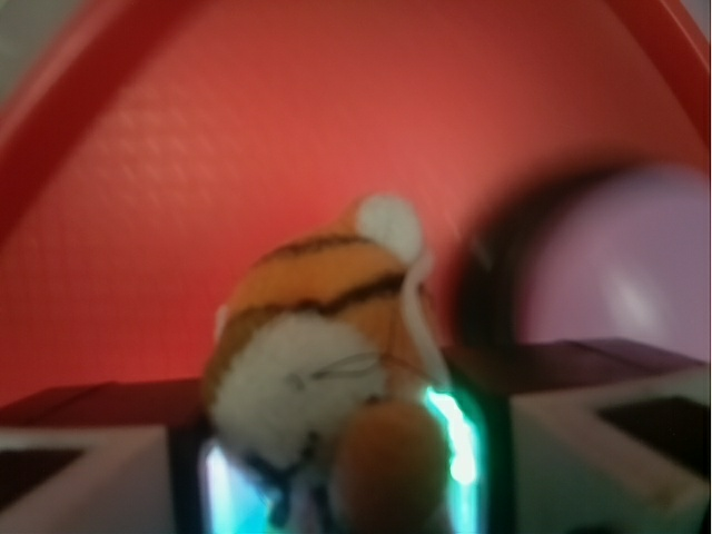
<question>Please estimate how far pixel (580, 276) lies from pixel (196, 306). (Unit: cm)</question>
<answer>13.2 cm</answer>
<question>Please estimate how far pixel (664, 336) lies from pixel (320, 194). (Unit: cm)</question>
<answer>13.9 cm</answer>
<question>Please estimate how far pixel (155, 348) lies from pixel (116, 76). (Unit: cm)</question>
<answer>8.9 cm</answer>
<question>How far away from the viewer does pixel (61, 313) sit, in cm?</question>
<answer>12.2 cm</answer>
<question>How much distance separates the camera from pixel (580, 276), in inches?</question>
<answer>4.9 in</answer>
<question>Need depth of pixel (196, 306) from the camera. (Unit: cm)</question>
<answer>12.2 cm</answer>
